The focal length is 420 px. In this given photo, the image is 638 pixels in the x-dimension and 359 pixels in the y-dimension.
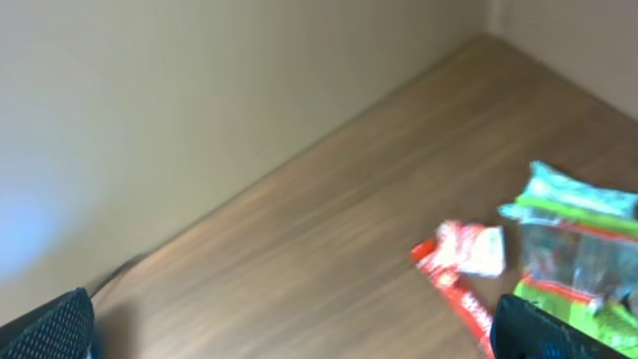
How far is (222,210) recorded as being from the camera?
2.153 ft

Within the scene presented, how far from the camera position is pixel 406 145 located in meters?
0.624

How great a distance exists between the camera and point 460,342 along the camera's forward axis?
0.474m

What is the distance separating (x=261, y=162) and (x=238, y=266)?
156 mm

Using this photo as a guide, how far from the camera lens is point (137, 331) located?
59.0 cm

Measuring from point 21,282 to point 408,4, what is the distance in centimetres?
65.0

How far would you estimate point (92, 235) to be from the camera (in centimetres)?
55.5

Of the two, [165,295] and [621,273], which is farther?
[165,295]

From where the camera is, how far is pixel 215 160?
0.573m

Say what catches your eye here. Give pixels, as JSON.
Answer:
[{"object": "clear bag", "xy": [584, 232]}]

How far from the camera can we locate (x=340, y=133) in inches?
26.36

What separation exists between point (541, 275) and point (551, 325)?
0.467 meters

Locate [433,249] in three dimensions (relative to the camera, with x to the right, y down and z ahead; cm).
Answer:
(14.2, 8.6, 53.3)

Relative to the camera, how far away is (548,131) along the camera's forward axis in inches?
22.61

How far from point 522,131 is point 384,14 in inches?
9.73

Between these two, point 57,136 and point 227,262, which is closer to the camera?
point 57,136

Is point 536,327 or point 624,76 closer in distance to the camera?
point 536,327

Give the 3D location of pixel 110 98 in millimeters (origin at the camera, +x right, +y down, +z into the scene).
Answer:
(-222, -86, 424)
